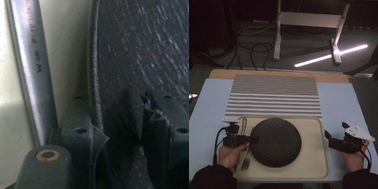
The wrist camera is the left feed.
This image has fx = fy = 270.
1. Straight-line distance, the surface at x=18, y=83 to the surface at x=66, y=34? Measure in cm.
Around 3.4 cm.
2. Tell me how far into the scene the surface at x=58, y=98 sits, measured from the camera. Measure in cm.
Estimated at 10.0 cm.
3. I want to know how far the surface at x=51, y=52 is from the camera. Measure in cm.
Somewhere near 11.1 cm.
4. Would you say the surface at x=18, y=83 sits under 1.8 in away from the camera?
nope
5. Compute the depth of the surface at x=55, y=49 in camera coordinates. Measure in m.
Estimated at 0.112 m.
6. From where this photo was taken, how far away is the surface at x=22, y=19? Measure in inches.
About 4.0 in from the camera.
